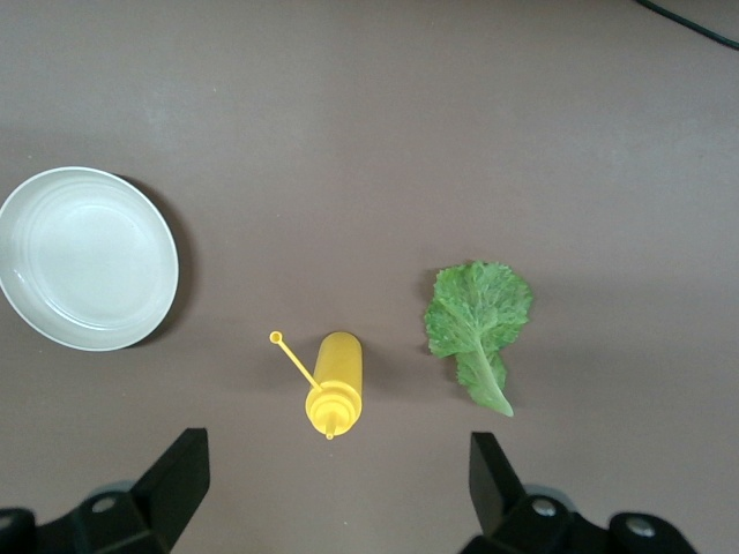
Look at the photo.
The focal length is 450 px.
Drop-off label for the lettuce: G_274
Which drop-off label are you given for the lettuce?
The drop-off label for the lettuce is G_274.
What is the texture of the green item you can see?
Crinkled, with pale veins
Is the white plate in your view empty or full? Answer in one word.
Empty
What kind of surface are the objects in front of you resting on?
They are resting on a plain, smooth, greyish-brown surface.
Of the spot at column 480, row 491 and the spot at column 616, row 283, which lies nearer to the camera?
The spot at column 480, row 491.
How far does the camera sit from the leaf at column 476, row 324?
48.1 cm.
